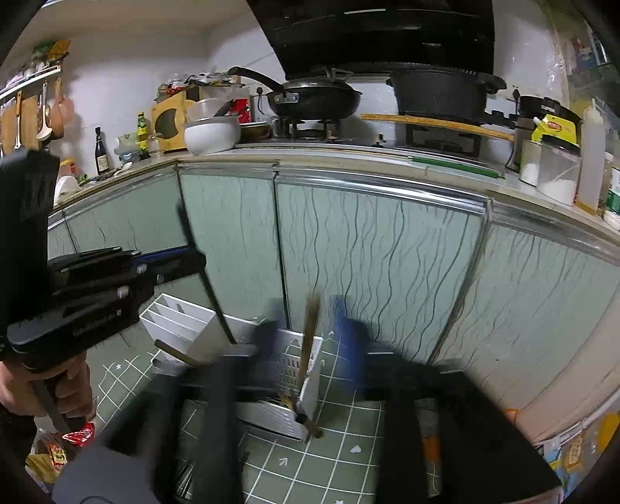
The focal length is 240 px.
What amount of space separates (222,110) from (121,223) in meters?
0.477

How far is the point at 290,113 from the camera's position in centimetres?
66.6

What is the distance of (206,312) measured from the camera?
27.5 centimetres

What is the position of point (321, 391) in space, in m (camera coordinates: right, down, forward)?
(0.024, 0.244, 0.352)

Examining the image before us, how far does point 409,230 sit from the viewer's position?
16.35 inches

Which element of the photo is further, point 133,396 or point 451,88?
point 451,88

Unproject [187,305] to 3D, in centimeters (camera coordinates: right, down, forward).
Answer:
(-16.0, 7.6, 28.3)

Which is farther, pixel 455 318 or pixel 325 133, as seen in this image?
pixel 325 133

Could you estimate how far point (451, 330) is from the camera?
0.428m

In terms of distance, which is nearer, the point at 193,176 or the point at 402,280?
the point at 402,280

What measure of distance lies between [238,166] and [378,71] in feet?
2.240

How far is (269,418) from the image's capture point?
22.3cm

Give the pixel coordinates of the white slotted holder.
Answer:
(298, 380)

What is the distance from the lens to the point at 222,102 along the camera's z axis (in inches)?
23.99

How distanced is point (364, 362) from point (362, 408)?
0.340 m

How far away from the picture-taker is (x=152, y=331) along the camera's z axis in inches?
10.20

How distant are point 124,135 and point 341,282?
127.5cm

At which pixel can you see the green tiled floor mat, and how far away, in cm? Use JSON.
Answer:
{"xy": [341, 438], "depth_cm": 27.5}

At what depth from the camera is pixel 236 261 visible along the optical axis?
75.8 cm
